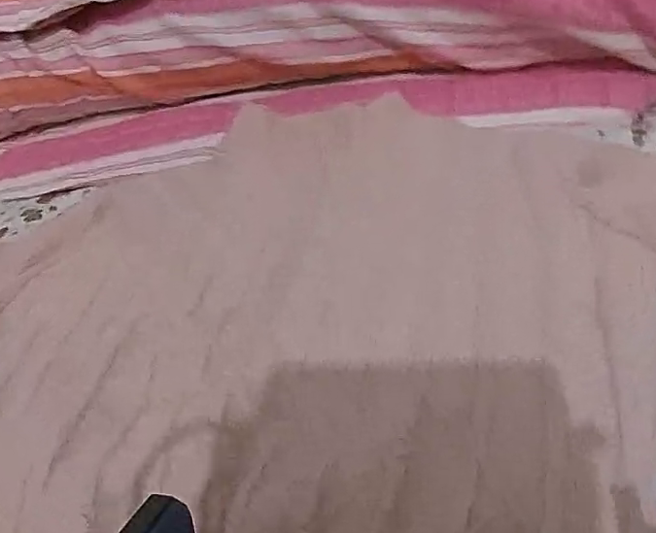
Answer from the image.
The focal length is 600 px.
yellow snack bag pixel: no yellow snack bag in this image
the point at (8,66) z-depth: 570 mm
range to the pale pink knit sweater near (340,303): 271 mm
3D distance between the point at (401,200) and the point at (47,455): 231 mm
